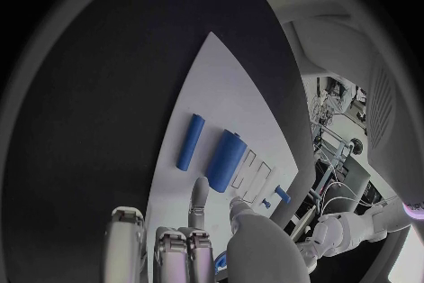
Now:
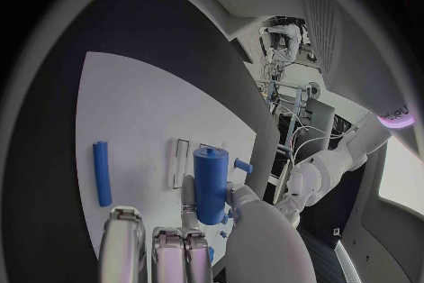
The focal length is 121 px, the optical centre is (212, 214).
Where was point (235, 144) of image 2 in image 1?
[282, 173]
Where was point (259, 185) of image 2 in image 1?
[284, 217]
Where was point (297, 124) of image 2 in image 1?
[332, 176]
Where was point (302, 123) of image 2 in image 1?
[337, 178]
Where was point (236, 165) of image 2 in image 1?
[276, 190]
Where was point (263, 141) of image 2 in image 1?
[300, 180]
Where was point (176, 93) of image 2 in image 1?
[258, 110]
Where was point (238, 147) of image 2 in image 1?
[283, 176]
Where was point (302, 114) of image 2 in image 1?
[339, 169]
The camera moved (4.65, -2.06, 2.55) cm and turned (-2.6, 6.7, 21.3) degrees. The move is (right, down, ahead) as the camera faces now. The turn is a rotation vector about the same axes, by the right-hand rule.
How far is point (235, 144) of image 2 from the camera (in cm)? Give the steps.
Same point in image 1: (282, 173)
Lens distortion: too large to triangulate
Estimated depth ≈ 25.6 cm
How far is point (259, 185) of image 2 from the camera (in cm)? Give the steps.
Same point in image 1: (284, 217)
Lens distortion: too large to triangulate
Estimated depth ≈ 52.2 cm
